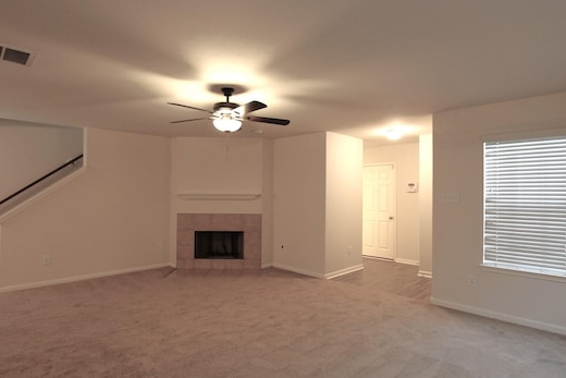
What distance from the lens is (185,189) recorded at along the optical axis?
6447mm

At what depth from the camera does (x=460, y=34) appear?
2142mm

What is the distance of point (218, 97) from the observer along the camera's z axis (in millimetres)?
3706

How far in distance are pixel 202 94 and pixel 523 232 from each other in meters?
3.95

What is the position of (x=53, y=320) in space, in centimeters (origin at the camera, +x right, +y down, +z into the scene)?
(-257, 148, 383)

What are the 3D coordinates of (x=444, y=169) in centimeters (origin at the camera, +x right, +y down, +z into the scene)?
(215, -26, 419)

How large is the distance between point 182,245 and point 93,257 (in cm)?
145

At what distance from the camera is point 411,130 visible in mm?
5373

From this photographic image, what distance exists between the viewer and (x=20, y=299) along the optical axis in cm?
459

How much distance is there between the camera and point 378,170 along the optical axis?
7.35m

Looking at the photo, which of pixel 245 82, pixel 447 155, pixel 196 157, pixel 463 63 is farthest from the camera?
pixel 196 157

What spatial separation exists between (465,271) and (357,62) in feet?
9.91

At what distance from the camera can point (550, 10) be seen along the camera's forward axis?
183cm

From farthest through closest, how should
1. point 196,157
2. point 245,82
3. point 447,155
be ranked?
point 196,157
point 447,155
point 245,82

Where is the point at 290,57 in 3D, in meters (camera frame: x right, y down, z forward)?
(0.06, -1.04, 2.56)

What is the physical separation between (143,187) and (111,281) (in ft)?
5.70

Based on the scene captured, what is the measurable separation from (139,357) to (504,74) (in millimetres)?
4137

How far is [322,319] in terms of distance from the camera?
3.75 meters

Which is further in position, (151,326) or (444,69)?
(151,326)

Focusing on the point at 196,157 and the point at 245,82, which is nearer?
the point at 245,82

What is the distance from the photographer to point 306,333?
11.0ft

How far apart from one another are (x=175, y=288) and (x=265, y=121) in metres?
3.10

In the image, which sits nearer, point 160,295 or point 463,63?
point 463,63
